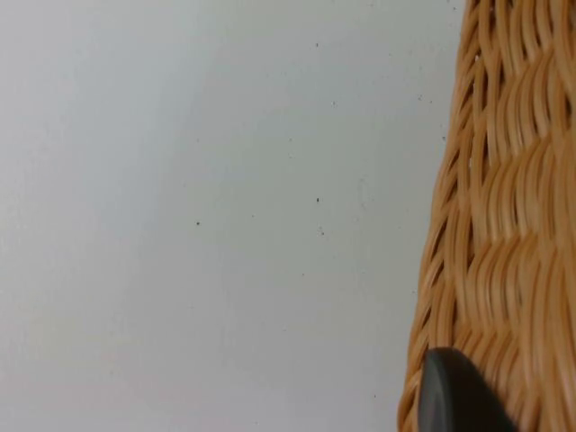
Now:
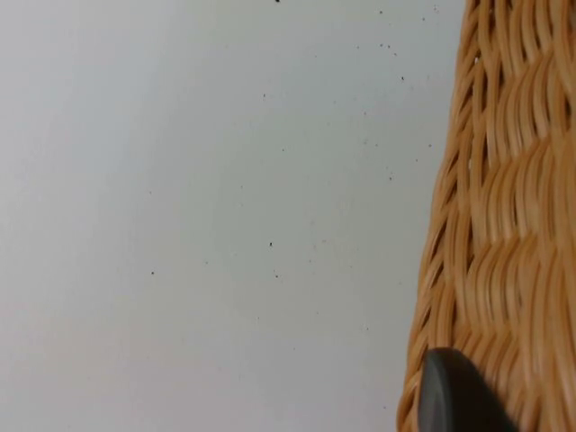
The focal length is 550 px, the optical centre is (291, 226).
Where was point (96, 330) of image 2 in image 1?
[142, 274]
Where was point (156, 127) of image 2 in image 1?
[205, 70]
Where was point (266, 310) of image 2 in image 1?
[313, 263]
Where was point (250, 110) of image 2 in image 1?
[301, 56]
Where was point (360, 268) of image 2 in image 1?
[409, 226]
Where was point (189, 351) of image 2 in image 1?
[234, 300]
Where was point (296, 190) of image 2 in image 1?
[346, 142]
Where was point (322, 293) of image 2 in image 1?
[370, 250]
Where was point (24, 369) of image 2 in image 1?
[70, 309]
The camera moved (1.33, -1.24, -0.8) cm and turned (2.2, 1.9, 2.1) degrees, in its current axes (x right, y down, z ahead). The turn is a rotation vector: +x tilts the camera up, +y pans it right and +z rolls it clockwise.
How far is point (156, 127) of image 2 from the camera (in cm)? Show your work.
In image 1: (205, 70)
Lens distortion: small
Without the rotation = (205, 70) rotated by (-2.2, -1.9, -2.1) degrees = (182, 95)
Shift in y = 95 − 127 = -32 px
Pixels from centre = 95 − 226 = -131 px
Depth = (focal length × move down − pixels from centre × move ahead) / shift = (550 × (-1.24) − (-131) × (-0.8)) / (-32) = (-682 − 104.8) / (-32) = -786.8 / (-32) = 24.6 cm
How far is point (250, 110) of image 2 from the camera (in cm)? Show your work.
In image 1: (301, 56)
Lens distortion: small
Without the rotation = (301, 56) rotated by (-2.2, -1.9, -2.1) degrees = (277, 79)
Shift in y = 79 − 110 = -31 px
Pixels from centre = 79 − 226 = -147 px
Depth = (focal length × move down − pixels from centre × move ahead) / shift = (550 × (-1.24) − (-147) × (-0.8)) / (-31) = (-682 − 117.6) / (-31) = -799.6 / (-31) = 25.8 cm
